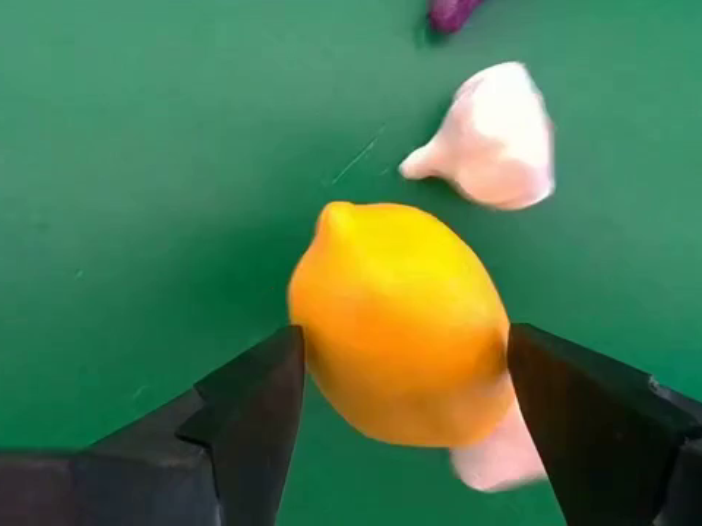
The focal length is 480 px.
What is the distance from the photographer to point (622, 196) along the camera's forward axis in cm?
14.6

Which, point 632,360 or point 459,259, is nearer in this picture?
point 459,259

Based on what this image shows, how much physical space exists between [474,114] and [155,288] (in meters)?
0.10

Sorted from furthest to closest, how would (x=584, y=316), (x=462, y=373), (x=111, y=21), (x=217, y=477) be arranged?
(x=584, y=316), (x=111, y=21), (x=462, y=373), (x=217, y=477)

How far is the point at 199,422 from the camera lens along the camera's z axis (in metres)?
0.06

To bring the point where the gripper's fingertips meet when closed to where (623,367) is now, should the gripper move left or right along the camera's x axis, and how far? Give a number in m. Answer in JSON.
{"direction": "right", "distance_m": 0.034}

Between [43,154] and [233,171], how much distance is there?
0.05 meters

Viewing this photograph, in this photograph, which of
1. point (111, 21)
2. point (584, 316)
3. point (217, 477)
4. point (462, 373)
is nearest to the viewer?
point (217, 477)

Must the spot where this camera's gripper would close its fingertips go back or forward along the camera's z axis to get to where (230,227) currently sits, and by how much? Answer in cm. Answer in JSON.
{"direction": "forward", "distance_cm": 3.1}

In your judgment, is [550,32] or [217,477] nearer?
[217,477]

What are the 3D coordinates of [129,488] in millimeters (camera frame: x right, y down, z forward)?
(-20, 20, 42)

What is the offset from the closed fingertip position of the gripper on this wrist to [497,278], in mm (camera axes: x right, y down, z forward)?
(34, -15, 39)

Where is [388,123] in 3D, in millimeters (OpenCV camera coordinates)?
(11, -40, 138)

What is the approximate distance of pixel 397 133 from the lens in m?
0.14

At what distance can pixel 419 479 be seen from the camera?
0.524 ft

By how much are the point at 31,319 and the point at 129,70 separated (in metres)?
0.08

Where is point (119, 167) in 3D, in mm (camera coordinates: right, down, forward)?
(-66, -27, 135)

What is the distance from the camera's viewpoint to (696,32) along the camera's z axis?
138 mm

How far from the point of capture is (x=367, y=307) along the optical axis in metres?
0.10

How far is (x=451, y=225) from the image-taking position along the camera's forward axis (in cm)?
14.4

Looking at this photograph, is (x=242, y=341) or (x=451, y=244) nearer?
(x=451, y=244)

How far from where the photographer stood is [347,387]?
0.11 meters

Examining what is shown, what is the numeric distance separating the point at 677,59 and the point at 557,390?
0.12 m

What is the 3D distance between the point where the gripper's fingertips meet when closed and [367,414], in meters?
0.02

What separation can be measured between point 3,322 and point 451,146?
0.14 metres

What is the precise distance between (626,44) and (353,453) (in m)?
0.15

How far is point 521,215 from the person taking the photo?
5.71 inches
